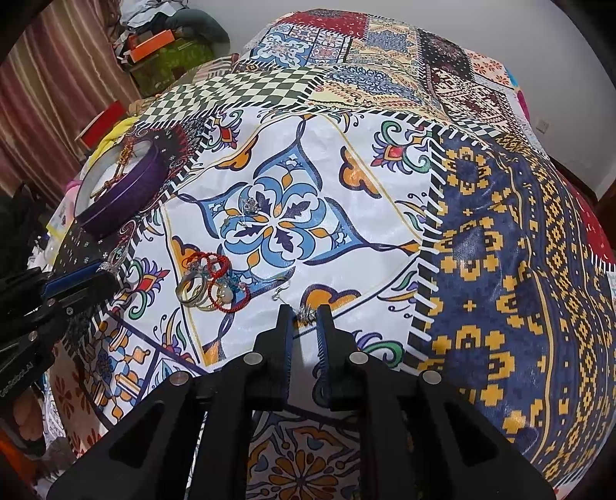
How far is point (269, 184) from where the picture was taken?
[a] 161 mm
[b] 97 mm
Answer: a
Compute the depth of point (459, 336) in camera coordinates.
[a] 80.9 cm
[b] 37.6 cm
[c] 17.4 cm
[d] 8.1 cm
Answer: d
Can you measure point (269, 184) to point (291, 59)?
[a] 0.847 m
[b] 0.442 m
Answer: b
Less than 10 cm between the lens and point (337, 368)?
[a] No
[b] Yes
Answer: b
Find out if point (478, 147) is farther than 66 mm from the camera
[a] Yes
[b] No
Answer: a
